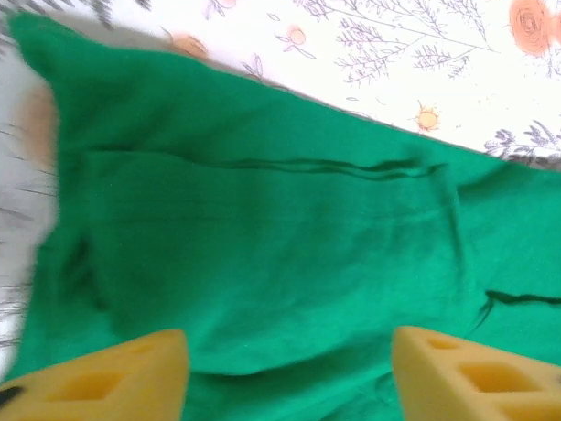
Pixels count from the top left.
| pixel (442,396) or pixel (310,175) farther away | pixel (310,175) |
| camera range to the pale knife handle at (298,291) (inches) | no pale knife handle in this image |
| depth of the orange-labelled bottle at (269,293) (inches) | not in this picture |
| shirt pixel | (262,232) |
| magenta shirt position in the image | no magenta shirt in this image |
